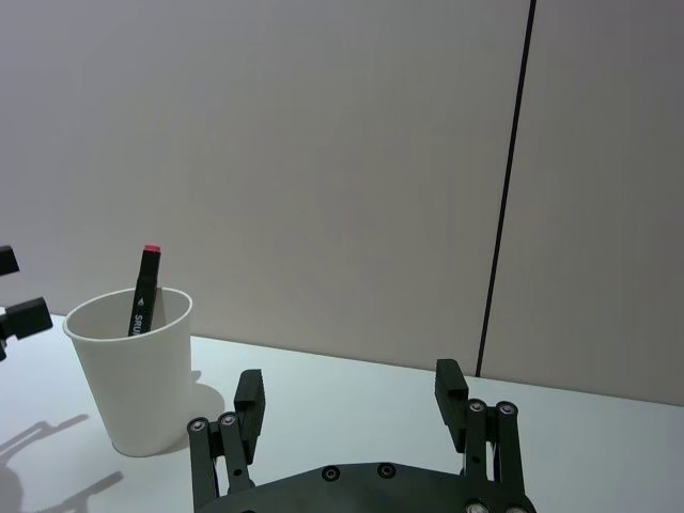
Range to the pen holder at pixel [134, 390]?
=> ~11.9 inches
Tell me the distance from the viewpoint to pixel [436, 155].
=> ~14.2 inches
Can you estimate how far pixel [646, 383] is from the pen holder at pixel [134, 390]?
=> ~17.5 inches
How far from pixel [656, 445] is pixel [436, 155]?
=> ~12.0 inches
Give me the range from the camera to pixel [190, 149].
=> ~16.3 inches
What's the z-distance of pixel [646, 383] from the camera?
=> ~15.3 inches
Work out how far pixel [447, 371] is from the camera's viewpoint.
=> ~6.1 inches
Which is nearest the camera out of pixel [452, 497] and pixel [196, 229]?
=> pixel [452, 497]
